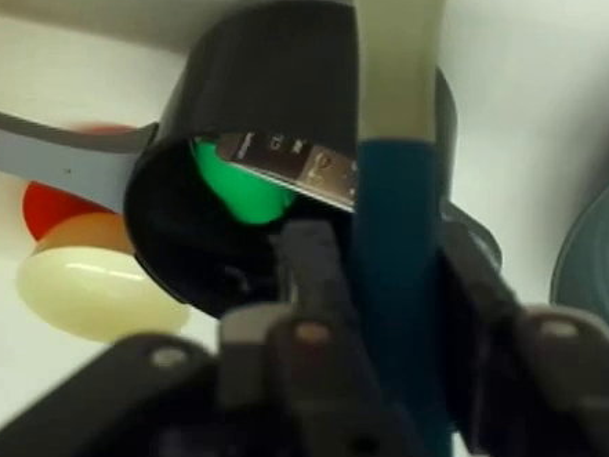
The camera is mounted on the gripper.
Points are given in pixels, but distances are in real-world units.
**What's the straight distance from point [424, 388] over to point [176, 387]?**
5.5cm.

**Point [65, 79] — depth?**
41.9cm.

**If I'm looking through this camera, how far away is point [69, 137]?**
35.6cm.

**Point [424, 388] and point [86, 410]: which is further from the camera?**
Point [424, 388].

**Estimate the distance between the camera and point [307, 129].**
32.2cm.

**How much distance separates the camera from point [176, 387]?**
11.5cm.

